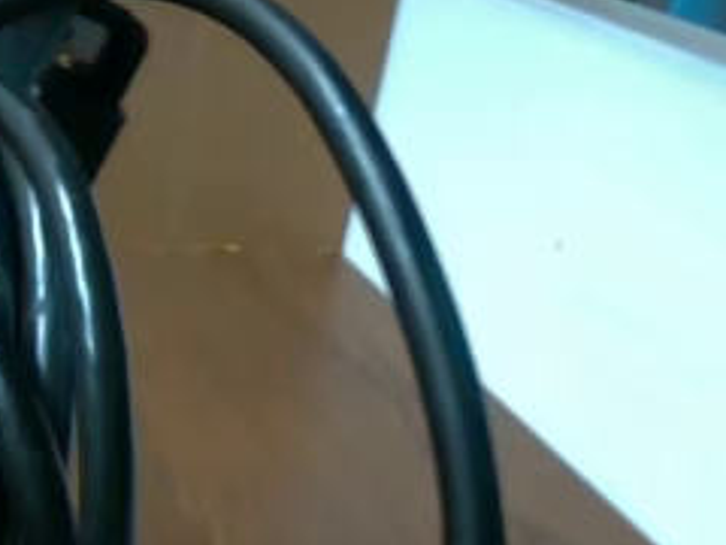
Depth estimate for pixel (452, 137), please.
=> 1.028 meters
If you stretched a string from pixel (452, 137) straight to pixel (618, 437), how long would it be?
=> 0.367 meters
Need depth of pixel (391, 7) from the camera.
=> 1.112 meters
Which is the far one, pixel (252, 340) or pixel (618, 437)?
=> pixel (252, 340)
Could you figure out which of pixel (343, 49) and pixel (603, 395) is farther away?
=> pixel (343, 49)
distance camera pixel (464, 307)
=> 1.012 meters
